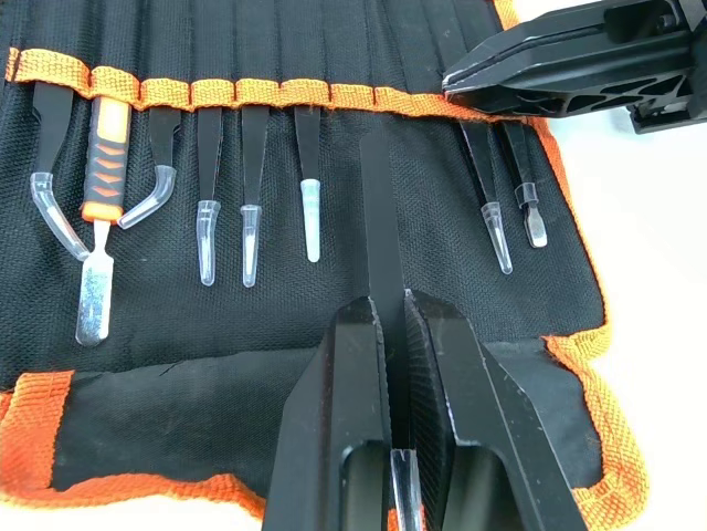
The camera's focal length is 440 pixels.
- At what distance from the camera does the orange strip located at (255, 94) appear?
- roughly 0.148 m
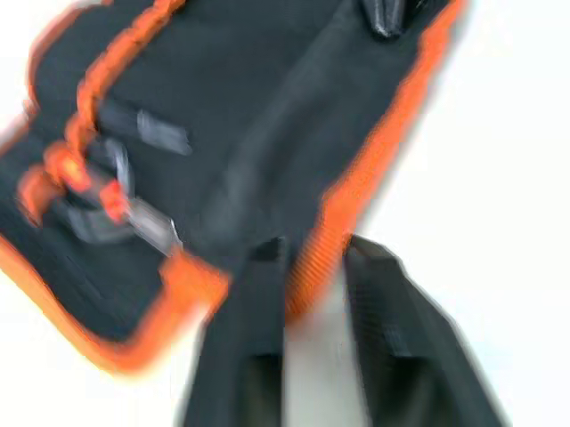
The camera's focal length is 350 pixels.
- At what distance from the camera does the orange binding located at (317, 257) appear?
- roughly 0.096 m
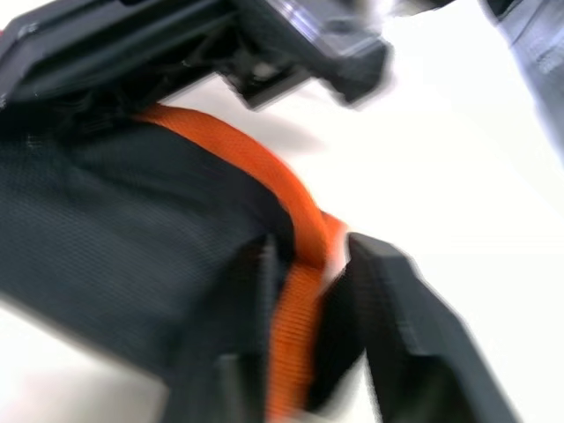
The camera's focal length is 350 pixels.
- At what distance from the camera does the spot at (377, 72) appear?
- roughly 0.091 m
